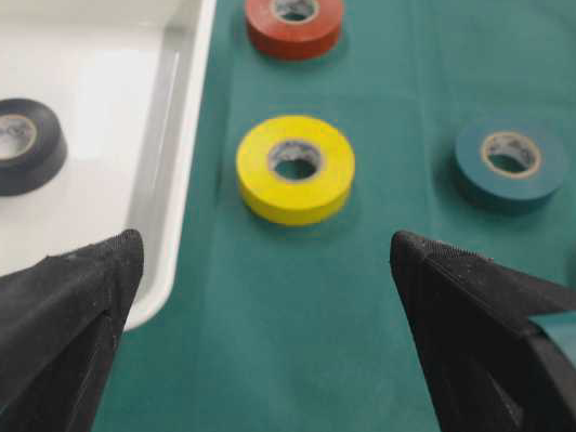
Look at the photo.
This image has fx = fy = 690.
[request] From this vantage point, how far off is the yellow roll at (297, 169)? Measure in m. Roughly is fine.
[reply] Looks like 0.46 m.
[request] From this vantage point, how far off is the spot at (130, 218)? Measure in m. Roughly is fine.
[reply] Looks like 0.43 m.
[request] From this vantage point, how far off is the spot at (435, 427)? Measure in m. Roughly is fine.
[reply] Looks like 0.37 m.
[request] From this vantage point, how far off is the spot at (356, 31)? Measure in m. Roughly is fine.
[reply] Looks like 0.54 m.
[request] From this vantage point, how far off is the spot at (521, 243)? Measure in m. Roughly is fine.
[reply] Looks like 0.43 m.
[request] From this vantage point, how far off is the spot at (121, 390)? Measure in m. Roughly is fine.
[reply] Looks like 0.37 m.
